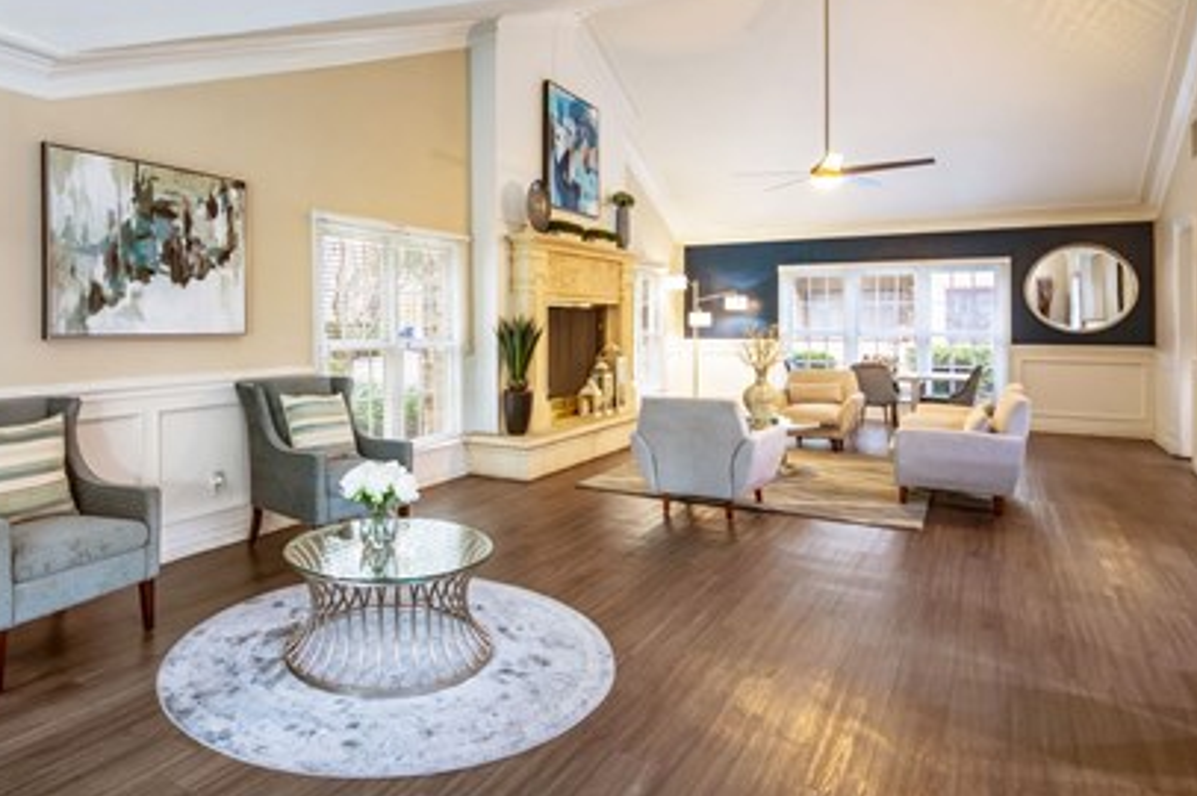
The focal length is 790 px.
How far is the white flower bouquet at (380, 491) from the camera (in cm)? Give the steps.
Endpoints: (339, 488), (419, 488)
Physical span ≈ 30.5 cm
Apparent span = 419 - 339 = 80 px
Depth = focal length * physical span / apparent span = 790 * 30.5 / 80 = 301.2 cm
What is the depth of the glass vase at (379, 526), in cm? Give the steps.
Endpoints: (359, 529), (398, 529)
Physical span ≈ 15.2 cm
Apparent span = 398 - 359 = 39 px
Depth = focal length * physical span / apparent span = 790 * 15.2 / 39 = 307.9 cm
